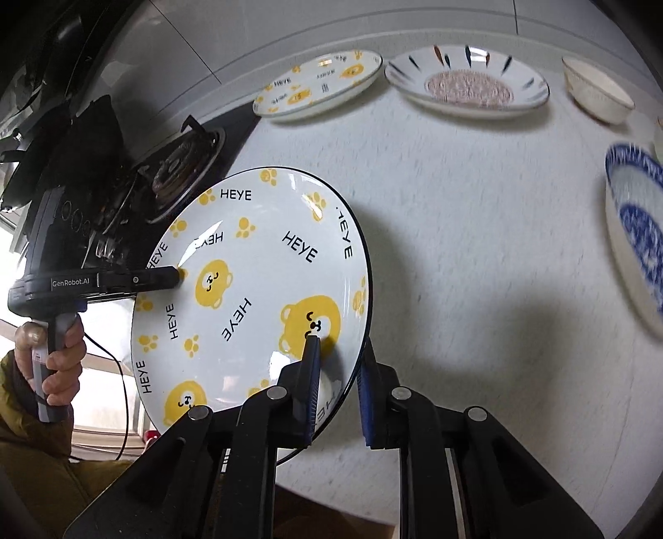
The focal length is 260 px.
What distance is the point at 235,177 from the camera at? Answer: 170mm
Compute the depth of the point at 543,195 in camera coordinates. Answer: 140mm
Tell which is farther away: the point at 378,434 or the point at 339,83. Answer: the point at 339,83
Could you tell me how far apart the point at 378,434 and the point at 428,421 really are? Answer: 15mm
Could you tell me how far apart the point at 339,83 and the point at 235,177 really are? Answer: 259mm
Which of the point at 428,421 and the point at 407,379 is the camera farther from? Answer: the point at 407,379
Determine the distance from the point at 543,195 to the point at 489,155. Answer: 59mm
